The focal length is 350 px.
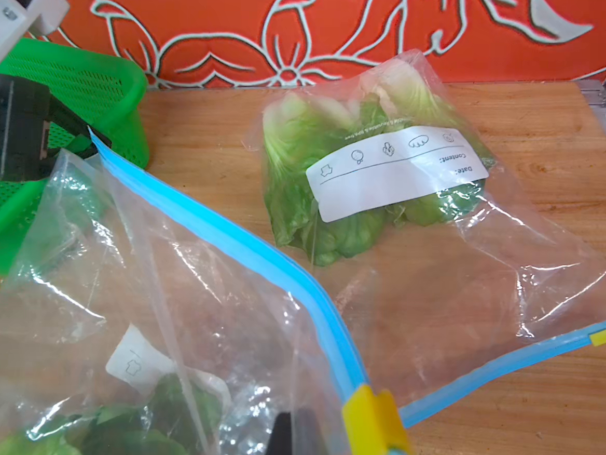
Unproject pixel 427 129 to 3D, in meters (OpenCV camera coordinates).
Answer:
(0.107, -0.079, 0.304)

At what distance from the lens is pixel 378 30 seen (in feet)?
1.635

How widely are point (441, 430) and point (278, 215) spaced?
0.668ft

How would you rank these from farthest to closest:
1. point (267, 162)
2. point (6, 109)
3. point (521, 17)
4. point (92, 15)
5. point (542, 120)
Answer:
point (92, 15)
point (521, 17)
point (542, 120)
point (267, 162)
point (6, 109)

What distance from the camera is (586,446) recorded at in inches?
9.52

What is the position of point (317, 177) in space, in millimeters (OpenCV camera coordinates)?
(12, -38, 286)

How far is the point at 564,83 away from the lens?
1.565ft

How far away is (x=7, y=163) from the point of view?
26.1 centimetres

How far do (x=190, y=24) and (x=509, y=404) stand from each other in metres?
0.563

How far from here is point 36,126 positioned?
276 millimetres

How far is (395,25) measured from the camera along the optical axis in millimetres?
494

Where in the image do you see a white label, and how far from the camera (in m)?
(394, 170), 0.288 m

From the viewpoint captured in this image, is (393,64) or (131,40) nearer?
(393,64)

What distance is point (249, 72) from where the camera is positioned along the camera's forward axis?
1.805ft

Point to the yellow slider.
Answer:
(373, 435)

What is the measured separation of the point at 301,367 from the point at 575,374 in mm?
275

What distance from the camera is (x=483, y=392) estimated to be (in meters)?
0.266

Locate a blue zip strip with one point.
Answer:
(240, 252)

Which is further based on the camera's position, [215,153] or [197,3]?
[197,3]

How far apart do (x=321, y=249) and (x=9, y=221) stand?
0.281m
